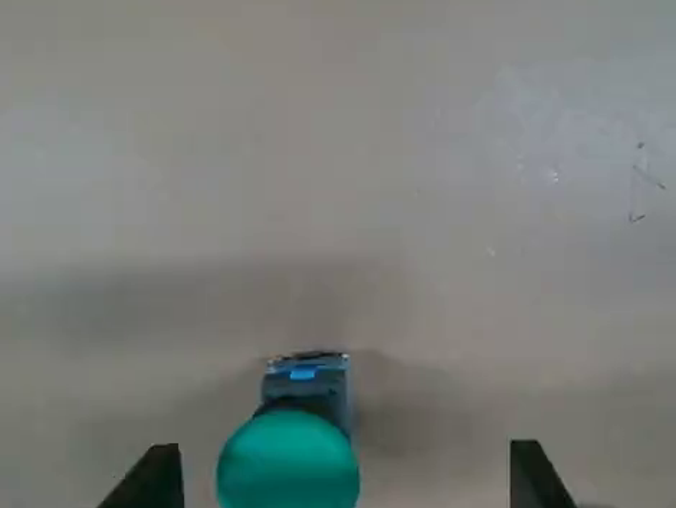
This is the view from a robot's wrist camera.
please estimate depth for the green button @ (288, 469)
[centimeters]
Answer: About 15.3 centimeters
What's the distance to point (219, 49) from the camera position in centimeters?
Answer: About 22.0 centimeters
Estimate the distance between the camera and point (240, 39). [centimeters]
Answer: About 21.9 centimeters
what is distance of point (449, 466) to the camera
[centimeters]
Answer: About 22.2 centimeters
